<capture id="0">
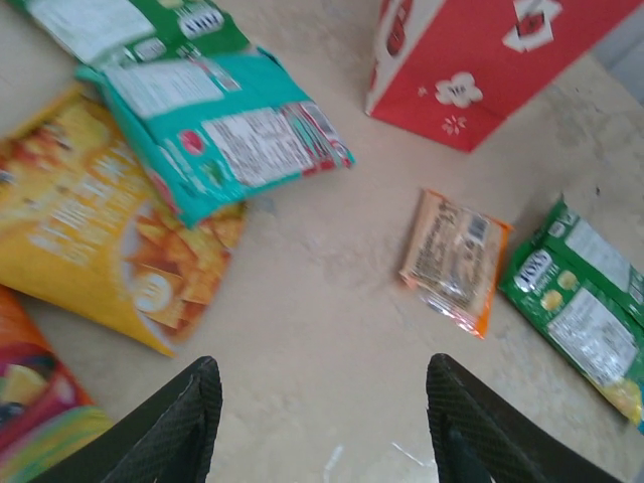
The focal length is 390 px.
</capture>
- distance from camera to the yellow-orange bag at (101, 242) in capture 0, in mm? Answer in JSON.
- {"estimate_mm": 209}
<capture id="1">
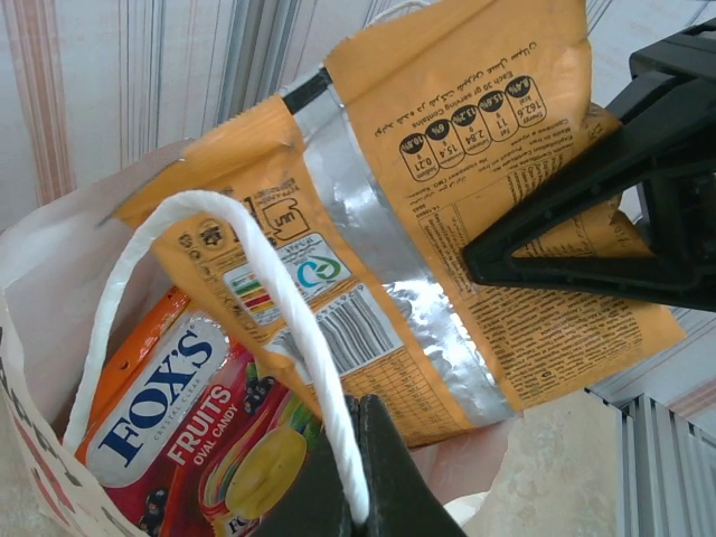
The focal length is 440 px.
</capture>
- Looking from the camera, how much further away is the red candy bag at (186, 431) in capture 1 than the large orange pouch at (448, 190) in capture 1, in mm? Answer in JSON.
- {"estimate_mm": 102}
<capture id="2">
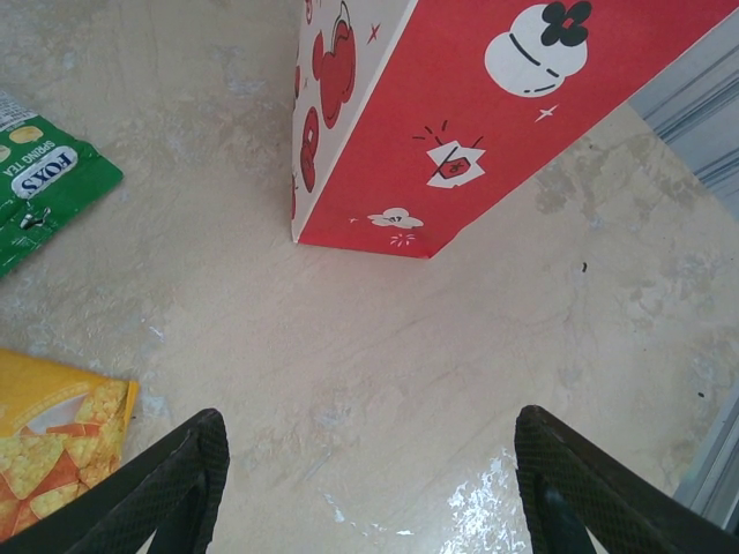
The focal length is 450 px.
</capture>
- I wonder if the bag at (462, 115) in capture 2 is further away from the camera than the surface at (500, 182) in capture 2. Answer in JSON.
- {"estimate": false}
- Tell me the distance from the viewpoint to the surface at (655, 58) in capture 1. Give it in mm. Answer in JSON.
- {"estimate_mm": 132}
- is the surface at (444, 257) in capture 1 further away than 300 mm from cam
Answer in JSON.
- {"estimate": false}
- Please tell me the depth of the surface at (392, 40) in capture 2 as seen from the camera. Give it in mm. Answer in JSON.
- {"estimate_mm": 163}
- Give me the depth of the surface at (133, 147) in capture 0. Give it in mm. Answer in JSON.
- {"estimate_mm": 231}
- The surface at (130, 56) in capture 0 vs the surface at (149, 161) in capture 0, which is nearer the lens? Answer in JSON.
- {"estimate": "surface at (149, 161) in capture 0"}
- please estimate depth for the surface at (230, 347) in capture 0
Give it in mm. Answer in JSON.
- {"estimate_mm": 229}
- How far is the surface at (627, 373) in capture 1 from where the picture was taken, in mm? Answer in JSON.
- {"estimate_mm": 625}
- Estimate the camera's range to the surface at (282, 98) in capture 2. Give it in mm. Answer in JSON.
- {"estimate_mm": 372}
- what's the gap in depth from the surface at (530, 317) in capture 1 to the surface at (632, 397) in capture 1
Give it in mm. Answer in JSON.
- {"estimate_mm": 483}
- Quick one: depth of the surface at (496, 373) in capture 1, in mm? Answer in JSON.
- {"estimate_mm": 161}
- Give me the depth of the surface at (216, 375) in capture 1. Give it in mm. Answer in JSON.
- {"estimate_mm": 244}
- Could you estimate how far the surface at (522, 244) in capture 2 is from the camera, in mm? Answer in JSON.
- {"estimate_mm": 395}
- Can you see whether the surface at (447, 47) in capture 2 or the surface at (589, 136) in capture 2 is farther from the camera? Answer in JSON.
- {"estimate": "surface at (589, 136) in capture 2"}
